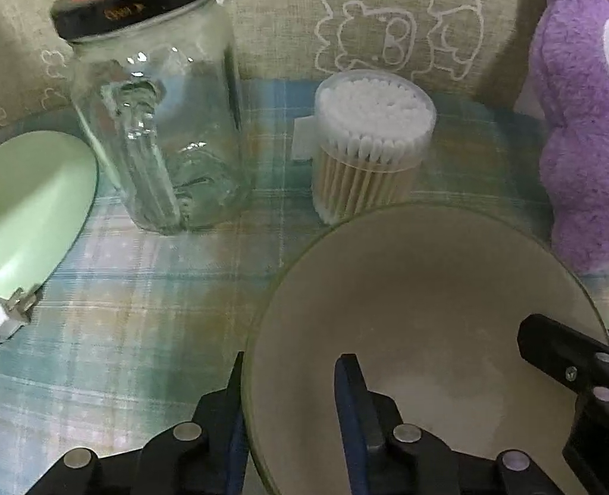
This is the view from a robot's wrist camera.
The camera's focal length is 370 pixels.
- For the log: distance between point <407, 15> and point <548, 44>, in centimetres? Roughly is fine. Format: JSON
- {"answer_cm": 10}
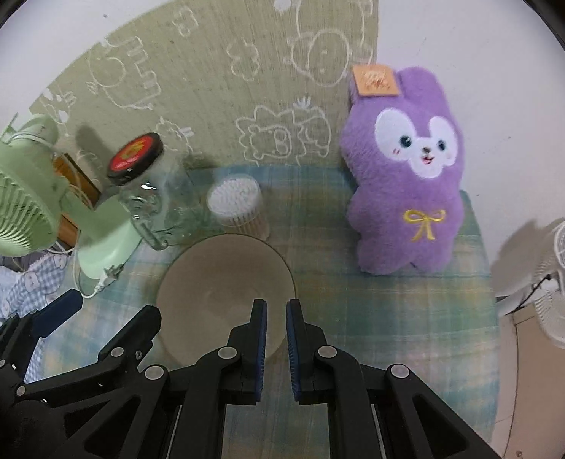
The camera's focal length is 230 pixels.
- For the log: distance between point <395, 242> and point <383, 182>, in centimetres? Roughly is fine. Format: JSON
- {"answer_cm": 6}
